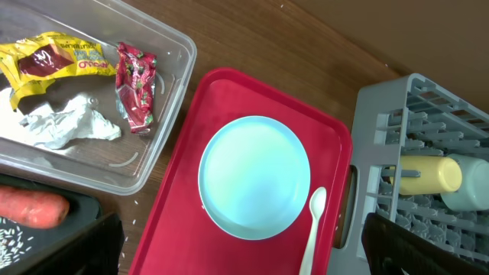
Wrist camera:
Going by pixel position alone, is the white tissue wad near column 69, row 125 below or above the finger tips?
above
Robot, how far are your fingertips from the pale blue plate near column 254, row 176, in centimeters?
~30 centimeters
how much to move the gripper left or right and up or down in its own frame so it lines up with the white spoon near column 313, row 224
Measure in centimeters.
12 centimeters to the right, then 24 centimeters down
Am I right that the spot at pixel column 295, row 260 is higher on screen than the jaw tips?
no
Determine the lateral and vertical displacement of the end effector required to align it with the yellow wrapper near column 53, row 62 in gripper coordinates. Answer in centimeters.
21 centimeters to the left, then 3 centimeters up
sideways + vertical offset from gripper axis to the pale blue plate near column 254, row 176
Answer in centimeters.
2 centimeters to the right, then 15 centimeters down
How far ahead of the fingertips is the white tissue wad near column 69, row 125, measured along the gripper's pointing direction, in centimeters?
~20 centimeters
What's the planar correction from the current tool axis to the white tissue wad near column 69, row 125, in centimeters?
21 centimeters to the left, then 4 centimeters down
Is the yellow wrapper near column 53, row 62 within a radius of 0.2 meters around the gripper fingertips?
no
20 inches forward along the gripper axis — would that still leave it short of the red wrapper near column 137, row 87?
no
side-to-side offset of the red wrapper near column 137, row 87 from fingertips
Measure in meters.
0.14 meters to the left
